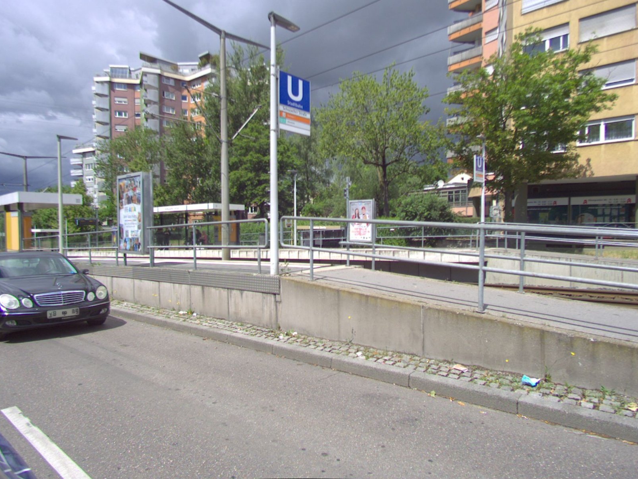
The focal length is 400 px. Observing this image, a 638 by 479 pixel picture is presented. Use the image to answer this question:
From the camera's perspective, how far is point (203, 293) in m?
7.22

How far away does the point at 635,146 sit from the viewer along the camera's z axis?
20.8 m

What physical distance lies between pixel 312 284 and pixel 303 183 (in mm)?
44806

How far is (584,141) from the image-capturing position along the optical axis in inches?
880

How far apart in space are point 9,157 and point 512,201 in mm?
40031

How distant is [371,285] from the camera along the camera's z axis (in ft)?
18.2

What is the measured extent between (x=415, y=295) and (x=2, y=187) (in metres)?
40.8

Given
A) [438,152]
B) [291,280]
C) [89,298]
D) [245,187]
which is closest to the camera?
[291,280]

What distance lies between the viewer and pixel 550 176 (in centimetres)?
2071

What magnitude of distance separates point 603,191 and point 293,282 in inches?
1022

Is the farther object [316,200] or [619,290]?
[316,200]

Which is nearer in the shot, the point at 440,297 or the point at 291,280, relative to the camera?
the point at 440,297

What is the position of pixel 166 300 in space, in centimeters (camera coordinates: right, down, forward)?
(-315, 123, 810)

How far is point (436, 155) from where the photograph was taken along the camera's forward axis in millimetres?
30905

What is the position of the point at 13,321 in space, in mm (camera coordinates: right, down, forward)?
(-5046, 1323, 6409)

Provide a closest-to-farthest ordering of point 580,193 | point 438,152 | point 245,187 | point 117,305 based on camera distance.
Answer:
1. point 117,305
2. point 580,193
3. point 438,152
4. point 245,187

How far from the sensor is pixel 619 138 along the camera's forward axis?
70.0 ft

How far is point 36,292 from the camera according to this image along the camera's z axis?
6.68 metres

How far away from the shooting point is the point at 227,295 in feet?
22.2

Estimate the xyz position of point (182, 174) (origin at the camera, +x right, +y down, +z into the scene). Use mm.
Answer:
(-16654, -7641, 47653)

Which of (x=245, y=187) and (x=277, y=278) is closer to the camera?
(x=277, y=278)

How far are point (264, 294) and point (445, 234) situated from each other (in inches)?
866

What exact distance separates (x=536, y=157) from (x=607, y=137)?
5.05m
